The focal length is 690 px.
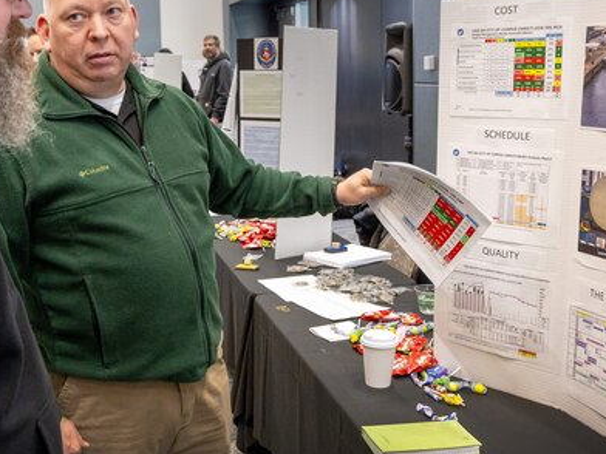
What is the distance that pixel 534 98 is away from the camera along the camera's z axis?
1438mm

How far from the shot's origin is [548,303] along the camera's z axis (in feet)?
4.83

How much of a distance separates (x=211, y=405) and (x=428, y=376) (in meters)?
0.50

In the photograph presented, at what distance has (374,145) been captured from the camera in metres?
6.62

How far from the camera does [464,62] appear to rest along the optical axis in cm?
153

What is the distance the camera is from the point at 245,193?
1.84 metres

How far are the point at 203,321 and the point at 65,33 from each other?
2.28 ft

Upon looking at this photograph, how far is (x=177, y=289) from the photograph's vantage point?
4.77 feet

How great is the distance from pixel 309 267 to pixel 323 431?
967 mm

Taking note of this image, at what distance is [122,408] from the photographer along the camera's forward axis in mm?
1447

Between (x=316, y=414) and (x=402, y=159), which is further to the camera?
(x=402, y=159)

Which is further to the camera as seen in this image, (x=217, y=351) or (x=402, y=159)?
(x=402, y=159)

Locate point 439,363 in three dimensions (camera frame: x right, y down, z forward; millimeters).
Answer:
(319, 320, 1684)

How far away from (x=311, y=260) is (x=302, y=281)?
0.24 m

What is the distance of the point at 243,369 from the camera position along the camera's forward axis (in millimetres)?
2392

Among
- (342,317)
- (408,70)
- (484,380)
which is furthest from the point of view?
(408,70)

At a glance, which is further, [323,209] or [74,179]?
[323,209]

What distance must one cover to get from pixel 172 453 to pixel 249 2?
316 inches

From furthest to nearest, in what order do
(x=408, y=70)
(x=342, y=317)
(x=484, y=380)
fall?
1. (x=408, y=70)
2. (x=342, y=317)
3. (x=484, y=380)

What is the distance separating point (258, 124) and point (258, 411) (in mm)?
1135

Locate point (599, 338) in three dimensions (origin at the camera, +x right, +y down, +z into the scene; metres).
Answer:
(0.56, 0.21, 1.38)

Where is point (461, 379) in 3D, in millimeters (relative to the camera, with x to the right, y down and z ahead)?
(358, 345, 1637)

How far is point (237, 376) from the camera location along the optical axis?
2.44 meters
